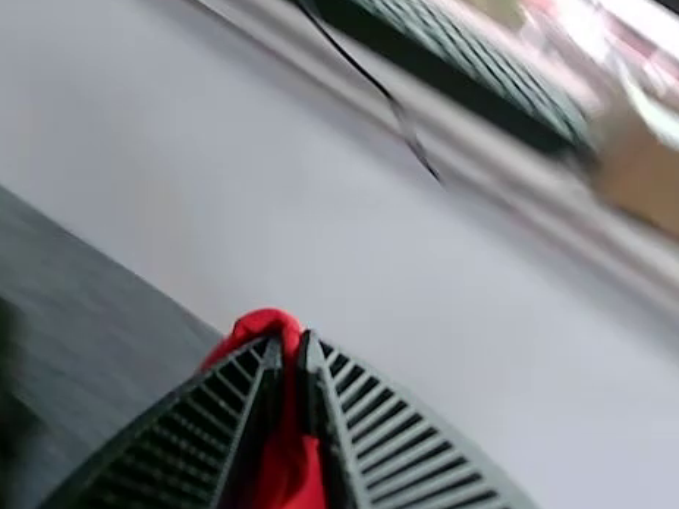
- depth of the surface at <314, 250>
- ~19in
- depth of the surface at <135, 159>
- ~20in
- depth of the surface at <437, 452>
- ~4in
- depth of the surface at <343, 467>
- ~4in
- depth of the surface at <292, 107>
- ~18in
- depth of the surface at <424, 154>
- ~16in
